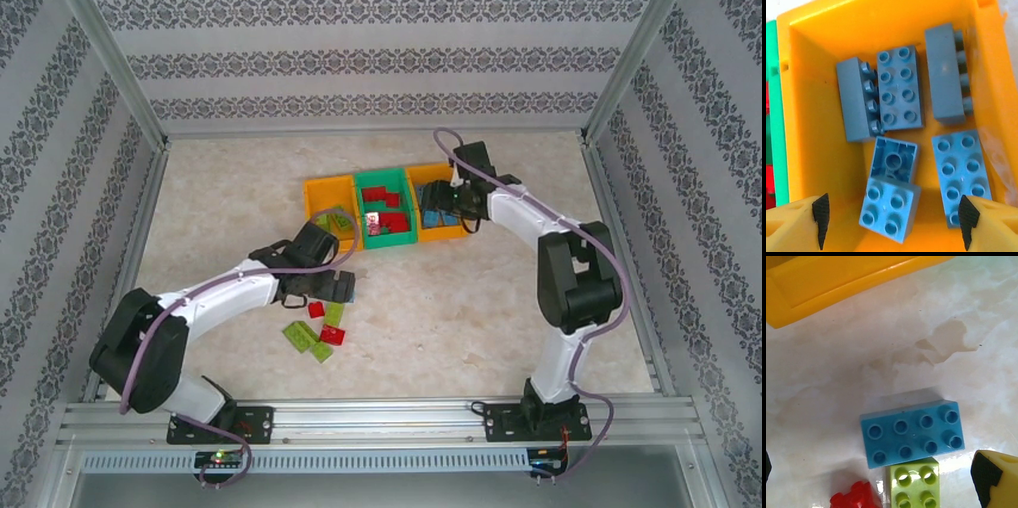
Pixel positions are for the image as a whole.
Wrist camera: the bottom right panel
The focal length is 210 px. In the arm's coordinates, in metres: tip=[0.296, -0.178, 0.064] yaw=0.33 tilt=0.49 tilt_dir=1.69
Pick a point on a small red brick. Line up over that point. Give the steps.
Small red brick: pixel (855, 498)
Spot straight below the gripper: (863, 440)
Error right in the image ≈ -0.005 m
Error up in the image ≈ -0.035 m
Image right, in the arm's axes = (cos(yaw), sin(yaw)) = (cos(0.33), sin(0.33)) = (0.946, 0.324)
Image up, in the arm's axes = (-sin(yaw), cos(yaw)) = (-0.324, 0.946)
Move = error right * image right + error up * image up = -0.005 * (0.946, 0.324) + (-0.035) * (-0.324, 0.946) = (0.007, -0.035) m
New position = tip + move = (0.296, -0.178) + (0.007, -0.035) = (0.303, -0.213) m
Distance to move = sqrt(0.007^2 + (-0.035)^2) = 0.036 m
Lined up before moving (within 0.02 m)? 0.036 >= 0.02, so no
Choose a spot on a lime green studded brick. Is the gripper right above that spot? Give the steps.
Lime green studded brick: pixel (913, 484)
Spot straight below the gripper: (863, 440)
Error right in the image ≈ 0.032 m
Error up in the image ≈ -0.029 m
Image right, in the arm's axes = (cos(yaw), sin(yaw)) = (cos(0.33), sin(0.33)) = (0.946, 0.324)
Image up, in the arm's axes = (-sin(yaw), cos(yaw)) = (-0.324, 0.946)
Move = error right * image right + error up * image up = 0.032 * (0.946, 0.324) + (-0.029) * (-0.324, 0.946) = (0.040, -0.017) m
New position = tip + move = (0.296, -0.178) + (0.040, -0.017) = (0.336, -0.195) m
Distance to move = sqrt(0.040^2 + (-0.017)^2) = 0.043 m
Lined up (within 0.02 m)? 0.043 >= 0.02, so no
